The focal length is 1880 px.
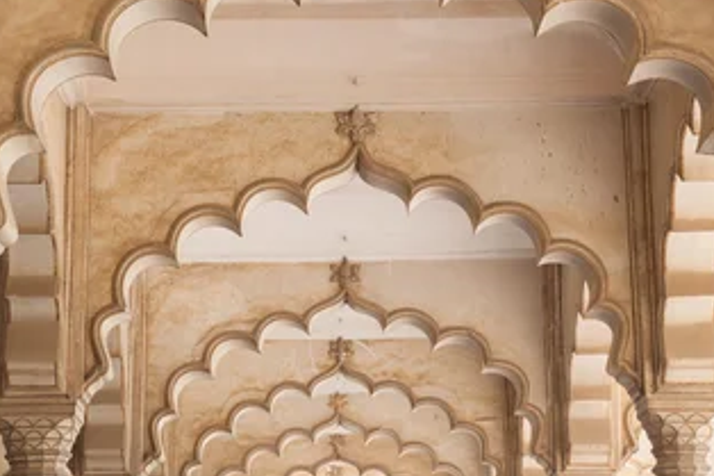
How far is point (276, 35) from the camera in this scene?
1175 centimetres

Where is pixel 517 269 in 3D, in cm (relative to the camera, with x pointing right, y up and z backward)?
(132, -26, -1552)

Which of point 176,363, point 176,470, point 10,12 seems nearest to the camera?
point 10,12

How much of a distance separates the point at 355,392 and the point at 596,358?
20.4 feet

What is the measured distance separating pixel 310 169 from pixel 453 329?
373 cm

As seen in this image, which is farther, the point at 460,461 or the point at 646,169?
the point at 460,461

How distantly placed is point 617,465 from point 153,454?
380 centimetres

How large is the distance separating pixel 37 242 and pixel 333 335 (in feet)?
23.1

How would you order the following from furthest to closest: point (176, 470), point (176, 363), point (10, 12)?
1. point (176, 470)
2. point (176, 363)
3. point (10, 12)

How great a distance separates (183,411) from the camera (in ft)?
59.4

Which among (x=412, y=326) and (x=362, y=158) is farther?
(x=412, y=326)

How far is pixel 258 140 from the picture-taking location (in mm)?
12073

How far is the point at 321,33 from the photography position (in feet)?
38.5

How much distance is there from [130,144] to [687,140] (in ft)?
11.6

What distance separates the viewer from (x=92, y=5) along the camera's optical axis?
8632 mm

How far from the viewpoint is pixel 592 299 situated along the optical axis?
12064mm

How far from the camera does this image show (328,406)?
2055 centimetres

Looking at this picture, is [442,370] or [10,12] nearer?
[10,12]

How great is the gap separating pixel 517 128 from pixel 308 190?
1.42 meters

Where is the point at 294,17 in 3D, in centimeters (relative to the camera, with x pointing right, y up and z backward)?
(-39, 137, -1162)

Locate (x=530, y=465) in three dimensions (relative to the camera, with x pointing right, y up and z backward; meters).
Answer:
(1.67, -2.18, -18.10)

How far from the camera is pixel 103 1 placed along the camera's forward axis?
8.62 m

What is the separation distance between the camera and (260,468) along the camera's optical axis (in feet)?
74.9
